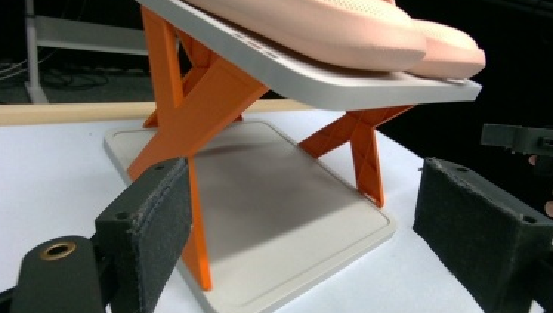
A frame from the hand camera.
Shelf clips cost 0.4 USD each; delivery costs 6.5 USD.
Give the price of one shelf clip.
0.4 USD
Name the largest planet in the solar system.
Jupiter
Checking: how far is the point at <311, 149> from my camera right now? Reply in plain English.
It's 43.3 cm away.
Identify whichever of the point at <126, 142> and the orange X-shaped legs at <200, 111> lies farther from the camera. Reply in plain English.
The point at <126, 142>, by depth.
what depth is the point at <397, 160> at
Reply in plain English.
It's roughly 54.6 cm from the lens.
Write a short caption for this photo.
Pink shoes on a small orange-legged rack
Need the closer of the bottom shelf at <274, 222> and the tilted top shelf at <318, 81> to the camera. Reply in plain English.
It looks like the tilted top shelf is nearer.
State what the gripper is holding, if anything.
Nothing; its jaws are open.
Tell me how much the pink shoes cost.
Can't tell from the photo.
